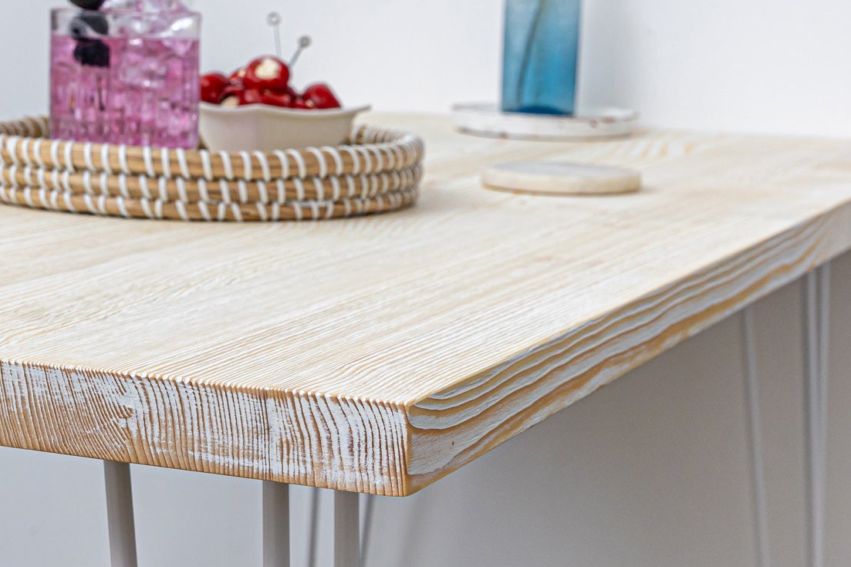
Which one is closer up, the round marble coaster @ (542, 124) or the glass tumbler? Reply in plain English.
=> The closer one is the glass tumbler.
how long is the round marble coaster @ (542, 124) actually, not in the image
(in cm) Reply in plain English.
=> About 14 centimetres.
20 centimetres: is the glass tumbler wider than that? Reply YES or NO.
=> NO.
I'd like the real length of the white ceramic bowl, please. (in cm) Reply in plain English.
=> Roughly 11 centimetres.
